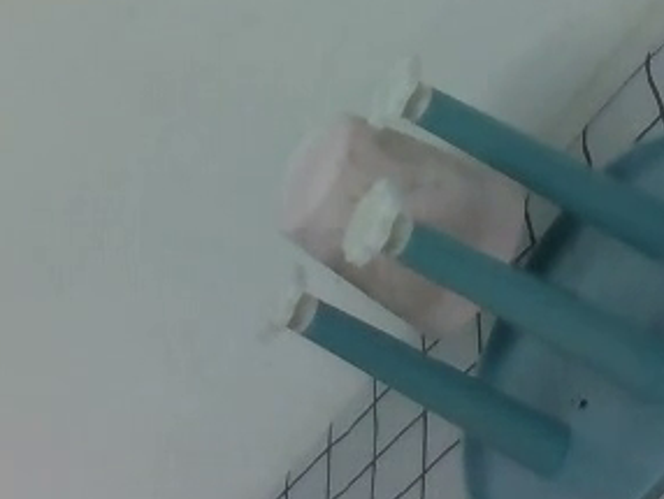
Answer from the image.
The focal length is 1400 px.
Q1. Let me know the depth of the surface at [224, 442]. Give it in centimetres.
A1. From the viewpoint of this photo, the surface at [224, 442] is 75.1 centimetres away.

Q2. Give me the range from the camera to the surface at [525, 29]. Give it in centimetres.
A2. The surface at [525, 29] lies at roughly 60.3 centimetres from the camera.

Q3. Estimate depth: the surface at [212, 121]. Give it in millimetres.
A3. From the lens, the surface at [212, 121] is about 627 millimetres away.

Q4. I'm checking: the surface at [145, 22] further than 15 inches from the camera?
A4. Yes.

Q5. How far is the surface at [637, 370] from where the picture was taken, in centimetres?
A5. The camera is separated from the surface at [637, 370] by 48.5 centimetres.

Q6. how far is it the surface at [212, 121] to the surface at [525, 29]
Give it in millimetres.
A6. The 3D distance between the surface at [212, 121] and the surface at [525, 29] comes to 145 millimetres.

